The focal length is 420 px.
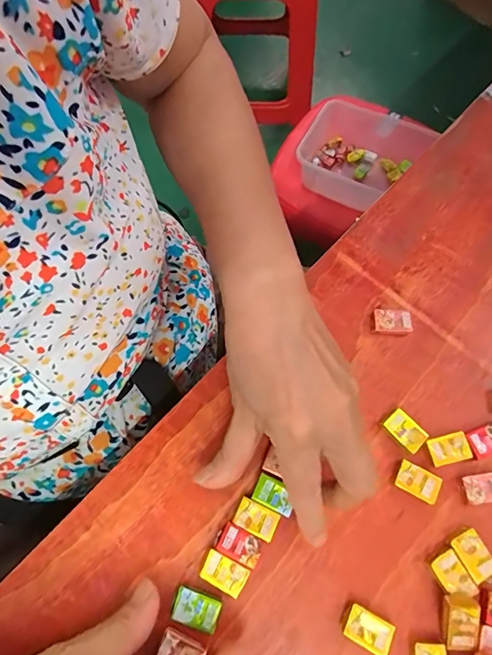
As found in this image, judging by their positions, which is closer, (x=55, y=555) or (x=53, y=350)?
(x=53, y=350)

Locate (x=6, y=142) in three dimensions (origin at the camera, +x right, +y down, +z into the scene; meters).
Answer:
(-0.088, -0.068, 0.150)

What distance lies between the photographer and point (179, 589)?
24.1cm

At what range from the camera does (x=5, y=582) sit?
245mm

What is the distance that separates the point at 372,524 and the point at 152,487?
0.452 ft

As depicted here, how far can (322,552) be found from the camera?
0.25 m

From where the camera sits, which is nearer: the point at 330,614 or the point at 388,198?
the point at 330,614

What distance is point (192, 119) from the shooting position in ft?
0.86

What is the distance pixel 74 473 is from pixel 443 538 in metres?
0.26

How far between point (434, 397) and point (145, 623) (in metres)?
0.22

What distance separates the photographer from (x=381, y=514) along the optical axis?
0.26 metres

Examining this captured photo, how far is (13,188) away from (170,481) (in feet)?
0.63

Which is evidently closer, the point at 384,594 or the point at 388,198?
the point at 384,594

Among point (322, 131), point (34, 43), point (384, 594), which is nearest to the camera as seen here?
point (34, 43)

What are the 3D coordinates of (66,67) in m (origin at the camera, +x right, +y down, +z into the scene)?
(-0.073, -0.106, 0.165)

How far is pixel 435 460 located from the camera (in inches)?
10.52

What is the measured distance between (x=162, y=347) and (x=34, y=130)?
0.21 m

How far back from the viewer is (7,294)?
186 millimetres

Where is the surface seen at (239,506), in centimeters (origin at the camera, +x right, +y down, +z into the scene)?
(-0.4, 10.8, 25.4)

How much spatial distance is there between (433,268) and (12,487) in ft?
1.16

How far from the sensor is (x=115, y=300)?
0.752 ft

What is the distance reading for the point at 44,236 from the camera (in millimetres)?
189

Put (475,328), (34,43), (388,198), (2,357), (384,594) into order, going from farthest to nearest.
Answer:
(388,198) → (475,328) → (384,594) → (2,357) → (34,43)
